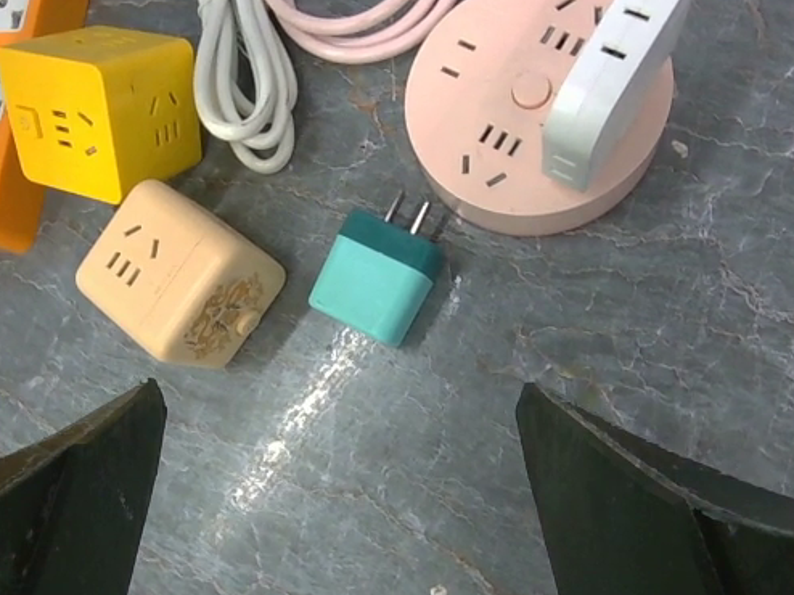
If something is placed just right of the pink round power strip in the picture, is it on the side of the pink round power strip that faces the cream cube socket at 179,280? no
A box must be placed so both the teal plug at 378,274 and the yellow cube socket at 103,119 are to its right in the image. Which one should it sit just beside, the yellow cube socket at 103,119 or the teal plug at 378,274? the yellow cube socket
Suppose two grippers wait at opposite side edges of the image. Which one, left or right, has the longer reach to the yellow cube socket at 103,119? right
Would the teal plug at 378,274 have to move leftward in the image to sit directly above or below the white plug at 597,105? no
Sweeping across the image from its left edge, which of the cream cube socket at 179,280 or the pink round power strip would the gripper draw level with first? the cream cube socket
